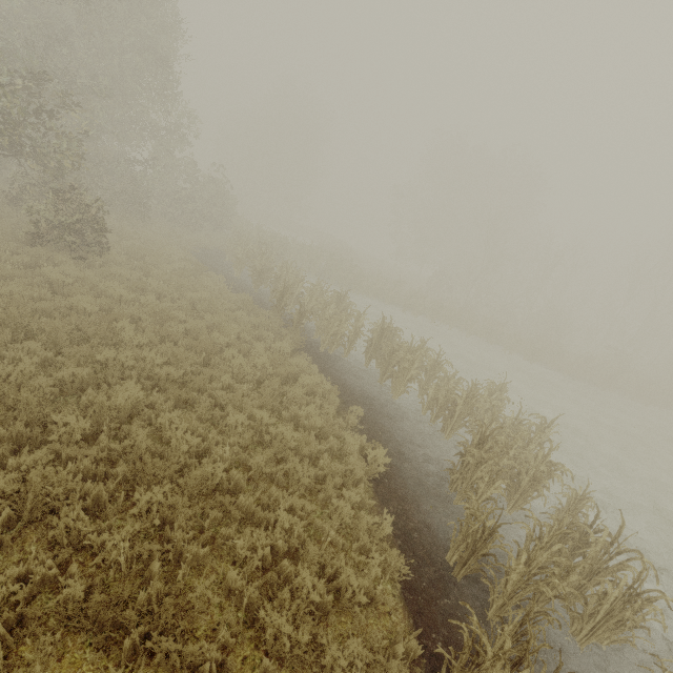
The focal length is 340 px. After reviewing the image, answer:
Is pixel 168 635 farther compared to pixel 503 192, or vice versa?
pixel 503 192

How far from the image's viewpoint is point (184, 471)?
5.27m

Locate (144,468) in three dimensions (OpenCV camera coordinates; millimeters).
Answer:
(-2771, 1906, 4859)

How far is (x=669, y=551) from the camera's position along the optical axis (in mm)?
8906

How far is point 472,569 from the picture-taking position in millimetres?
5523

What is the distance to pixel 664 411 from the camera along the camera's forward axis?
25016 millimetres

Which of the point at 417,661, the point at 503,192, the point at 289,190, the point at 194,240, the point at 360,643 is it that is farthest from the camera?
the point at 289,190

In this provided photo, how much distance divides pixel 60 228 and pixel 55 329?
625 centimetres

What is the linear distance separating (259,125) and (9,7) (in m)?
33.2

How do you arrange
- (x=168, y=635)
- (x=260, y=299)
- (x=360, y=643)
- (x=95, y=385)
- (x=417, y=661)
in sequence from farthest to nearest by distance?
1. (x=260, y=299)
2. (x=95, y=385)
3. (x=417, y=661)
4. (x=360, y=643)
5. (x=168, y=635)

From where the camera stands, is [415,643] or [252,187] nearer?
[415,643]

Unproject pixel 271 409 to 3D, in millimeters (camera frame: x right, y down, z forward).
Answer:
(-1524, 1722, 7930)

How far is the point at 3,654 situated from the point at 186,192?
2308 centimetres

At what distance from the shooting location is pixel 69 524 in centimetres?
401

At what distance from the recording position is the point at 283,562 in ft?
15.0

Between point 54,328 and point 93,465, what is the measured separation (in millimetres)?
3965

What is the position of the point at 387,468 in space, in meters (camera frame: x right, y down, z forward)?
(1.08, 2.81, 7.15)

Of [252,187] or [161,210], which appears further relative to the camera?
[252,187]

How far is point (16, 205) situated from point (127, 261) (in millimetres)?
6092

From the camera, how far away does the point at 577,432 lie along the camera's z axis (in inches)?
584

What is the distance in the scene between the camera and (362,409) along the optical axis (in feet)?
29.0

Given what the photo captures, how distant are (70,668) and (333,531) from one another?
10.9 ft
